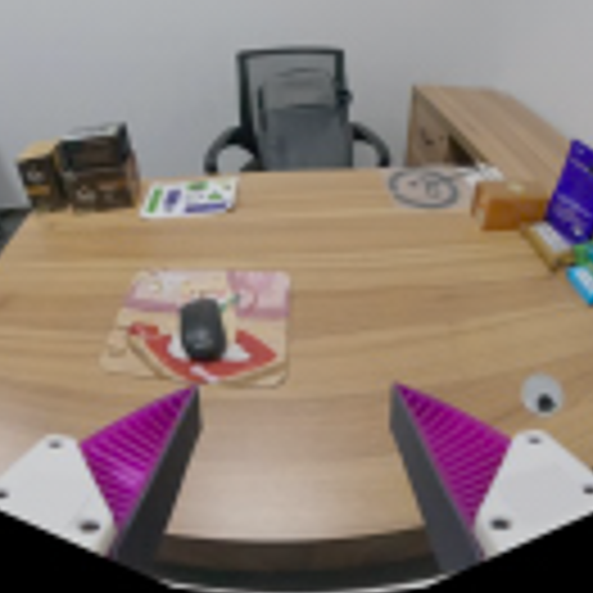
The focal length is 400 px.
Depth reading at the point at x=486, y=332? Answer in a sentence.
=> By my estimate, the point at x=486, y=332 is 0.531 metres from the camera.
What's the camera's distance to the point at x=38, y=495? Answer in a sentence.
=> From where the picture was taken, the point at x=38, y=495 is about 0.073 metres away.
How far is it from the point at x=522, y=246 over to the point at x=278, y=56? Answer in a sentence.
=> distance from the point at x=522, y=246 to the point at x=278, y=56 is roughly 1.165 metres
What's the additional depth of the point at x=305, y=138 compared with the point at x=522, y=246? Answer in a sentence.
=> The difference in camera distance, the point at x=305, y=138 minus the point at x=522, y=246, is 0.640 metres.
From where the camera stands, is the point at x=382, y=391 or the point at x=278, y=56 closer? Answer in a sentence.
=> Out of the point at x=382, y=391 and the point at x=278, y=56, closest to the camera is the point at x=382, y=391.
Need depth of the point at x=554, y=355 from the camera. Answer in a sentence.
=> From the viewpoint of this photo, the point at x=554, y=355 is 0.492 metres away.
Estimate the distance that separates the point at x=486, y=332 and the point at x=382, y=391. Answer in a sentence.
=> The direct distance between the point at x=486, y=332 and the point at x=382, y=391 works out to 0.188 metres.
